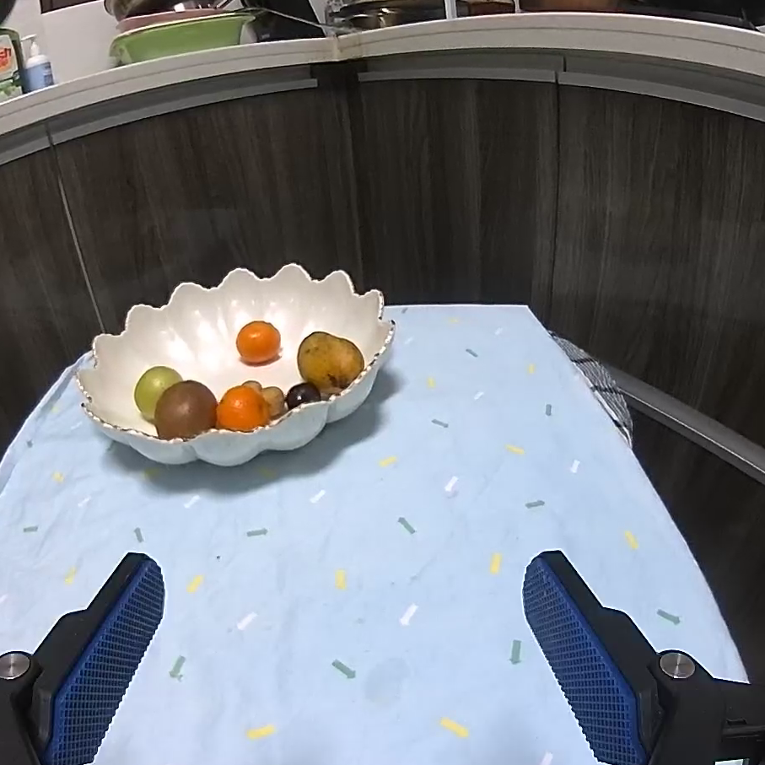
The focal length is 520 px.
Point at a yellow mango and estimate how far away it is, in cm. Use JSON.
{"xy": [330, 357], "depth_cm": 41.8}
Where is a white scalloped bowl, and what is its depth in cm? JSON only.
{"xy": [202, 339], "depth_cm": 53.4}
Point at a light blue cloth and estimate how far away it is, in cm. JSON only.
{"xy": [361, 591], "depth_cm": 30.1}
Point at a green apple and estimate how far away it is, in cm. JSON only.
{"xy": [153, 388], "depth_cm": 42.6}
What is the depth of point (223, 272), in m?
0.73
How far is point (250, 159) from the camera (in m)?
0.67
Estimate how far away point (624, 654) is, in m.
0.07
